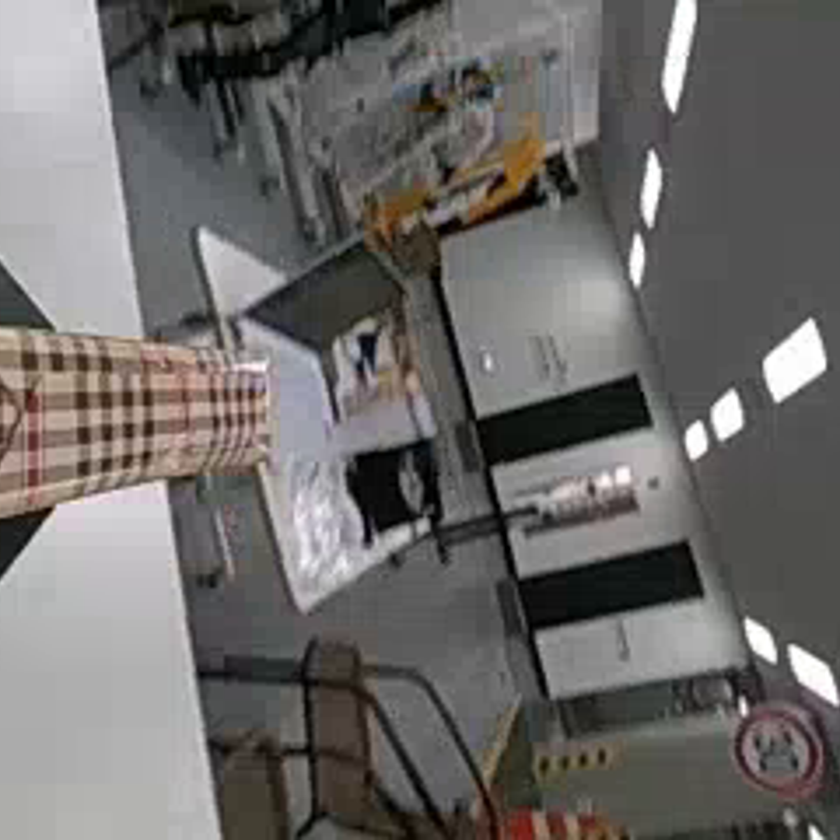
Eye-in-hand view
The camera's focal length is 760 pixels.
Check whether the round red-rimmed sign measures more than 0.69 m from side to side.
Nope.
